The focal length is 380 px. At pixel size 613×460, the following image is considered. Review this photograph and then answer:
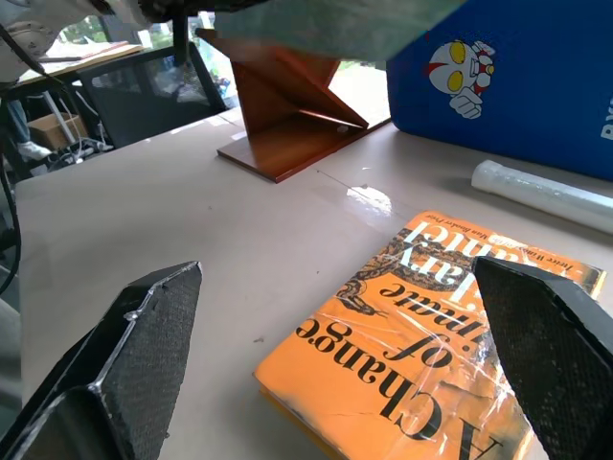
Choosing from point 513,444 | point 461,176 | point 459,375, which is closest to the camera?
point 513,444

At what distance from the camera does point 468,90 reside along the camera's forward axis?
46.2 cm

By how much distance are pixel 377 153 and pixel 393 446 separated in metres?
0.400

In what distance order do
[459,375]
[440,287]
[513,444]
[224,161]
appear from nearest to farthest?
[513,444] < [459,375] < [440,287] < [224,161]

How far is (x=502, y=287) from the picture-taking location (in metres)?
0.089

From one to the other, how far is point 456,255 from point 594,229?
0.139 metres

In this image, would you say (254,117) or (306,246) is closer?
(306,246)

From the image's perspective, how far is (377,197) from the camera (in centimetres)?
44.4

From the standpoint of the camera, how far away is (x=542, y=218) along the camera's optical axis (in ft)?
1.194

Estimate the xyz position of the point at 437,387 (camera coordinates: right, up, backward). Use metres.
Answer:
(0.083, -0.098, -0.231)

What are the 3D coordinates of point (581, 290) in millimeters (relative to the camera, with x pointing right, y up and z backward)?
(54, -12, -73)

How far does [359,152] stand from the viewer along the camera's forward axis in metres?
0.545

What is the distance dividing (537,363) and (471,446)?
0.543ft

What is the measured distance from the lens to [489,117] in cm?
45.5

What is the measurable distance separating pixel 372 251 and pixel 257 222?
145 millimetres

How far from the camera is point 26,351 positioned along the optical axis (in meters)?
0.348

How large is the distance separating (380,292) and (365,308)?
0.019 m

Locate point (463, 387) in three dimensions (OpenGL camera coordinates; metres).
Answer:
(0.098, -0.097, -0.228)

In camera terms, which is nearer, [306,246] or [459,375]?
[459,375]

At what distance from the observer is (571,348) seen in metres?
0.065

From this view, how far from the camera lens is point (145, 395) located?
68 mm

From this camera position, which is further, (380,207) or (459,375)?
(380,207)

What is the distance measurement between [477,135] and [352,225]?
21.4 cm
